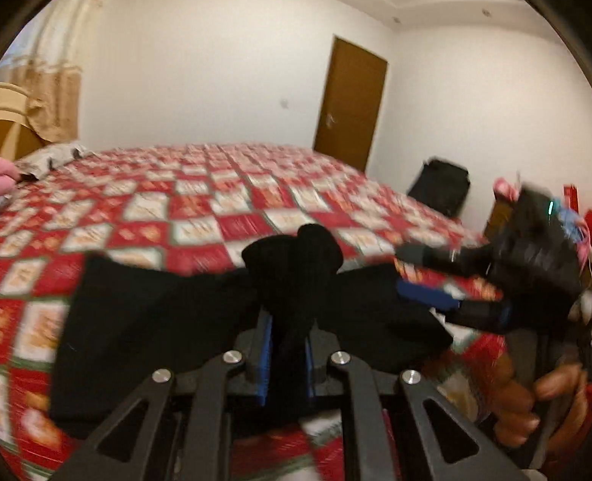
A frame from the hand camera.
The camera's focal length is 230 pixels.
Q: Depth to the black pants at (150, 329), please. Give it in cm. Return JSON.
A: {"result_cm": 15.2}
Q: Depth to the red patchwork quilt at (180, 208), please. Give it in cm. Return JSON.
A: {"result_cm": 41.7}
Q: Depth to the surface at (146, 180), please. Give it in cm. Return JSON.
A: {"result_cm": 51.2}
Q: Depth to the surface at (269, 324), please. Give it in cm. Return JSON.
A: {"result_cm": 10.3}
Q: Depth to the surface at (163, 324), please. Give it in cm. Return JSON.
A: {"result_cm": 15.7}
